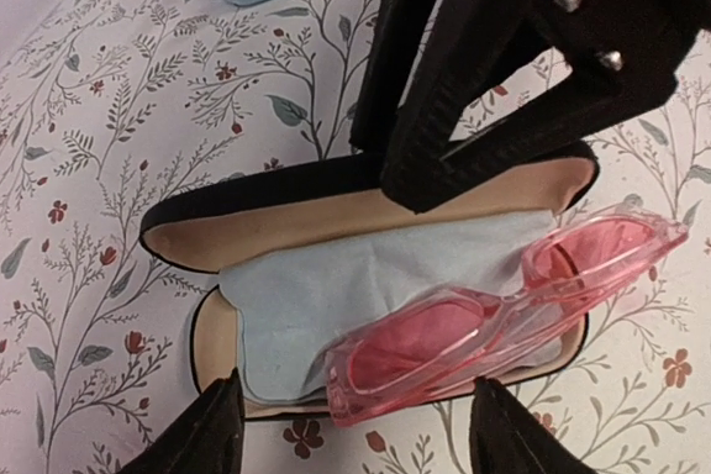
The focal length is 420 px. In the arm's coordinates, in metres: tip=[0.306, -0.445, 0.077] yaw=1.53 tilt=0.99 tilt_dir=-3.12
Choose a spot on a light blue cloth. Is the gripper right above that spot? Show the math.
Light blue cloth: at (299, 298)
Where the gripper would land: (368, 405)
Offset right in the image ≈ -0.029 m
Offset up in the image ≈ 0.044 m
Image right, in the arm's axes = (cos(yaw), sin(yaw)) = (cos(1.53), sin(1.53)) = (0.041, 0.999)
Image up, in the arm's axes = (-sin(yaw), cos(yaw)) = (-0.999, 0.041)
Move = offset right * image right + offset up * image up = -0.029 * (0.041, 0.999) + 0.044 * (-0.999, 0.041) = (-0.045, -0.027) m
Goal = tip + move = (0.306, -0.445) + (-0.045, -0.027) = (0.261, -0.472) m
Length of the move = sqrt((-0.045)^2 + (-0.027)^2) = 0.052 m
Lined up (within 0.02 m)? 0.052 >= 0.02, so no
